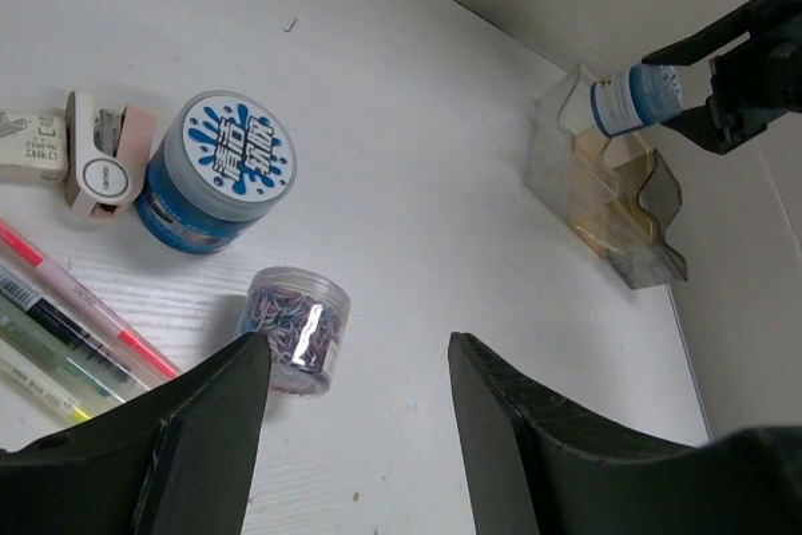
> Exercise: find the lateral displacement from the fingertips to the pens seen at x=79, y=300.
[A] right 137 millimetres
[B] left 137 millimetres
B
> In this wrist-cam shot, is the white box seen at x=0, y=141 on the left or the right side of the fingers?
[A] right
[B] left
B
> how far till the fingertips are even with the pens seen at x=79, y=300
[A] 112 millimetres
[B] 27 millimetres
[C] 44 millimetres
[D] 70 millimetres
D
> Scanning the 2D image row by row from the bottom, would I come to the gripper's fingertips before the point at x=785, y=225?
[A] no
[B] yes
B
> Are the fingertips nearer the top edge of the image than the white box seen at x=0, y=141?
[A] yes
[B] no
B
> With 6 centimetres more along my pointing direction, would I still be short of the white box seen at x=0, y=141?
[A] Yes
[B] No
A
